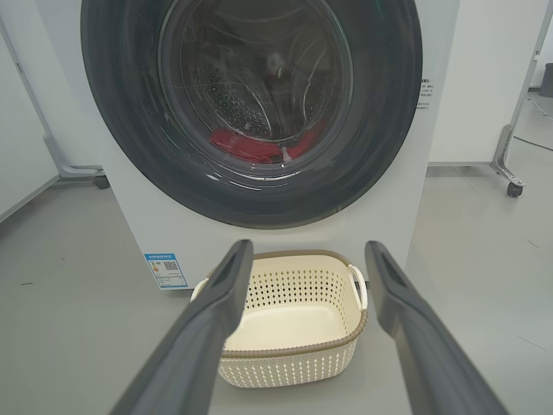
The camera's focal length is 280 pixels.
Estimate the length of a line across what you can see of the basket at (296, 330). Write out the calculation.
Physical size ≈ 25.9 cm
Opposite edges: (277, 386), (324, 250)
Size in the image = sqrt((324 - 277)^2 + (386 - 250)^2) = 144 px
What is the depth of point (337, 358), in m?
0.450
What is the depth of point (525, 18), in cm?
85.5
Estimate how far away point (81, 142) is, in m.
1.089
